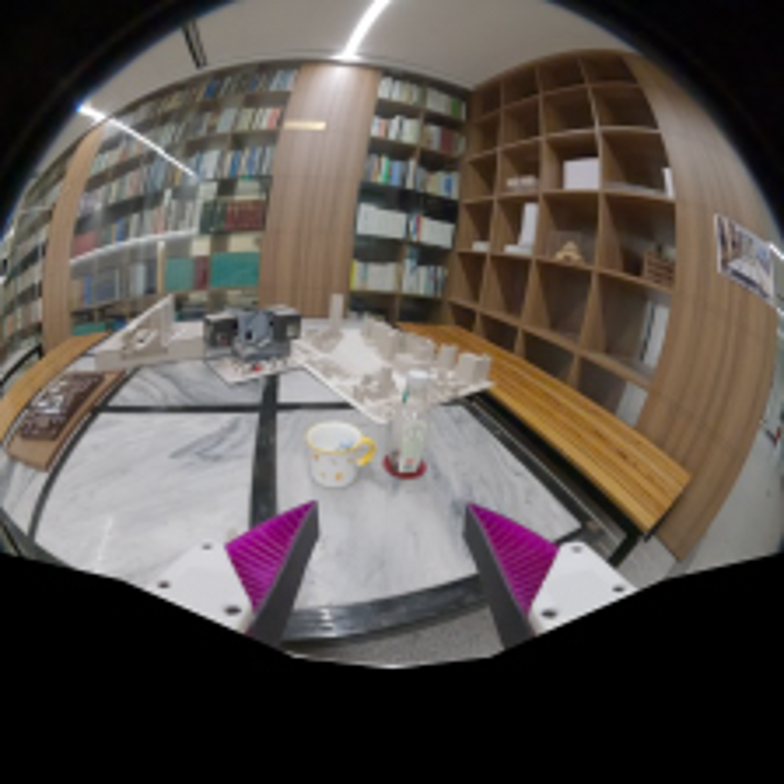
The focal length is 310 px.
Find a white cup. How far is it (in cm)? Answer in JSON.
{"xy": [334, 453], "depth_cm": 49.6}
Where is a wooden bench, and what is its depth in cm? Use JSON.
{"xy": [579, 439], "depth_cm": 97.1}
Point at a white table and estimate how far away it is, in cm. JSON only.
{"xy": [176, 491], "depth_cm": 43.7}
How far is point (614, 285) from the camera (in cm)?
137.1
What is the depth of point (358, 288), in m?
2.531
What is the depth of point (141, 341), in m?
0.893
